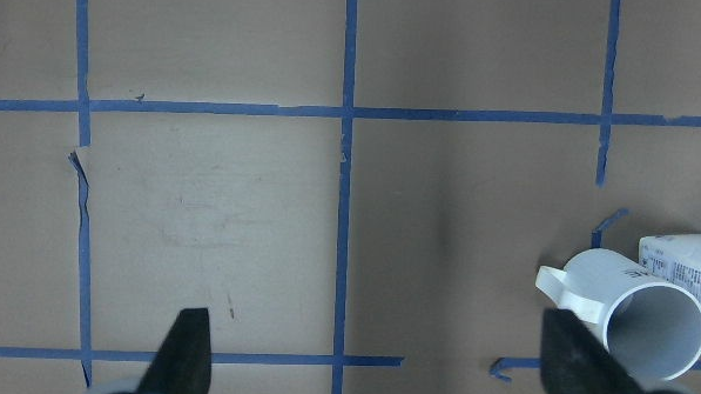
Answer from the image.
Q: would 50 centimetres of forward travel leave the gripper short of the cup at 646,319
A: no
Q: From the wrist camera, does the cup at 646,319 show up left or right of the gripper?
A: right
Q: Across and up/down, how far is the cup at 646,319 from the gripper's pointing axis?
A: 27.0 centimetres to the right / 15.2 centimetres down
